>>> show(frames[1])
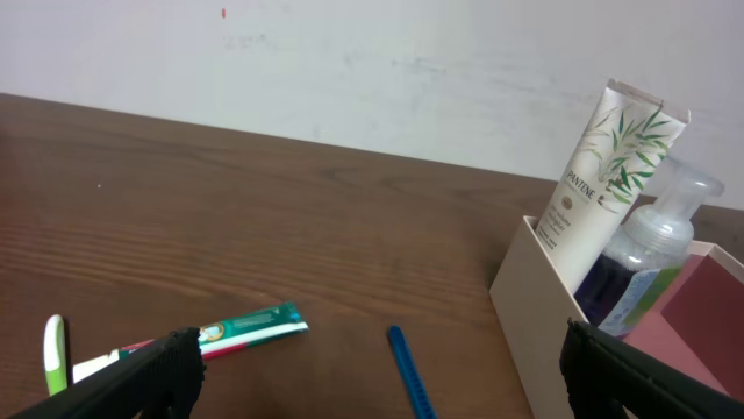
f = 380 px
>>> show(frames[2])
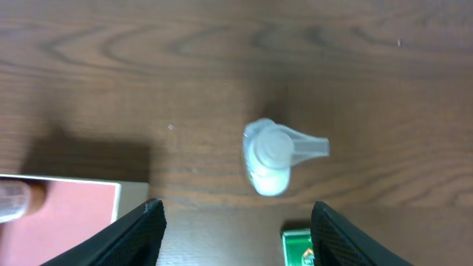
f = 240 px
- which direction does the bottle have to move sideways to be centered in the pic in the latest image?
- right
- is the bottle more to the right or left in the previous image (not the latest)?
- right
